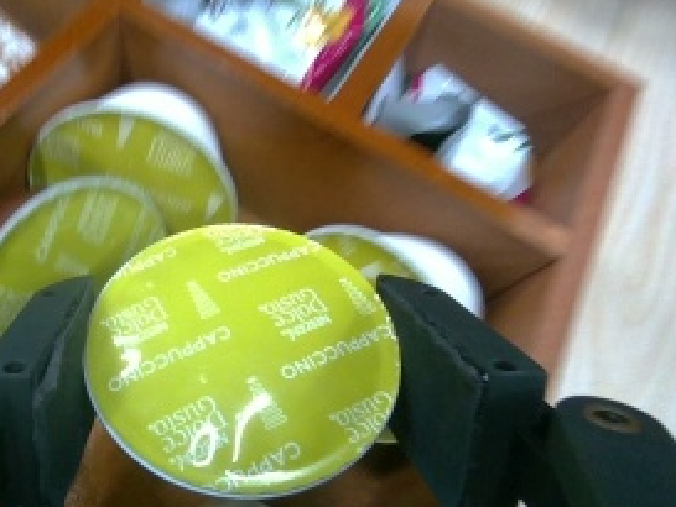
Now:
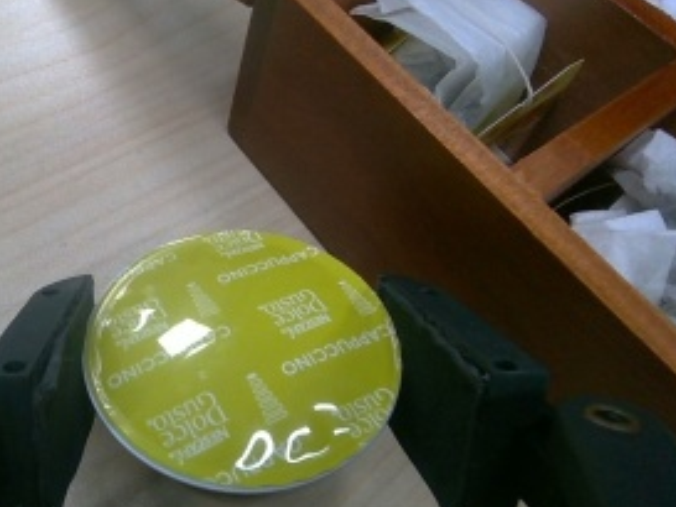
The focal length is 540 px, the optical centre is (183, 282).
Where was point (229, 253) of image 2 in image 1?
moved
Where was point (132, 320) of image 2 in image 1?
moved
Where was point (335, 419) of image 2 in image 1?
moved
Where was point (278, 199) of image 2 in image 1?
out of view
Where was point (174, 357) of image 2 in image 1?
moved
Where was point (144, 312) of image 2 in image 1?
moved
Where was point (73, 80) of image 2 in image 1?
out of view
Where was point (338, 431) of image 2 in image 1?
moved
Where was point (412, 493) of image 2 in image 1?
out of view
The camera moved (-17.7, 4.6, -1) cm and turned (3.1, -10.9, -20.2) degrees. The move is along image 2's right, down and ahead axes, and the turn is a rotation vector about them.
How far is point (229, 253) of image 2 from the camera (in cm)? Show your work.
Match in image 1: it moved, so can't triangulate
Estimated depth ≈ 9.0 cm
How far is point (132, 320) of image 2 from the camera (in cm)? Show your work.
Match in image 1: it moved, so can't triangulate
Estimated depth ≈ 8.4 cm
